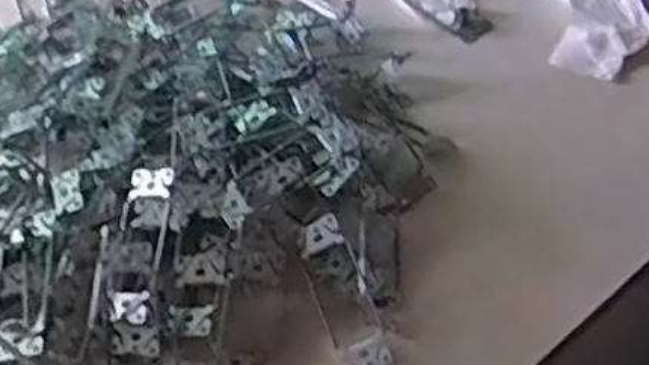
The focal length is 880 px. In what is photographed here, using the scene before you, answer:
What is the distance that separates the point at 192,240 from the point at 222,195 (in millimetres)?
42

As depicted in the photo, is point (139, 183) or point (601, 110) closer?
point (139, 183)

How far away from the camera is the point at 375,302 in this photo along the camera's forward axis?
23.03 inches

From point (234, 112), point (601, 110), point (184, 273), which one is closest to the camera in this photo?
point (184, 273)

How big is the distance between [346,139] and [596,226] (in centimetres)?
24.2

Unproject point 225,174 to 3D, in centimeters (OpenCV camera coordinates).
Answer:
(-7.1, -0.6, 63.2)

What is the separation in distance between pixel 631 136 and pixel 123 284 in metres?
0.422

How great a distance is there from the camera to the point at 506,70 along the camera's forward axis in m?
0.730

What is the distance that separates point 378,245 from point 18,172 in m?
0.254

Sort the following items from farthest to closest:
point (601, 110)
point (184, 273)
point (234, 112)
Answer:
1. point (601, 110)
2. point (234, 112)
3. point (184, 273)

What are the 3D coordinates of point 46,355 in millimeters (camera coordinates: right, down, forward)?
(-183, 113, 584)

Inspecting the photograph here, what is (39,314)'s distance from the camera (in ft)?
1.870

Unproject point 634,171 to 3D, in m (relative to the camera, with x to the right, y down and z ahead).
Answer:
(0.256, -0.009, 0.720)

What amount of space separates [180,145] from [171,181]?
0.038 m

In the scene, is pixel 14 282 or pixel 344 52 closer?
pixel 14 282

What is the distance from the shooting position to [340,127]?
2.045 feet

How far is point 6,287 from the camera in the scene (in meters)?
0.589

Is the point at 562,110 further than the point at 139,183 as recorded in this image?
Yes

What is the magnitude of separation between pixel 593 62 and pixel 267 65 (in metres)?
0.267

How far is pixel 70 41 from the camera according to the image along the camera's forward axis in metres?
0.739

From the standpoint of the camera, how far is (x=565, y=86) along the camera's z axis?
0.722 meters

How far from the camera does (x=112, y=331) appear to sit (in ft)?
1.894

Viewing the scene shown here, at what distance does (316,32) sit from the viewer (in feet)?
2.467
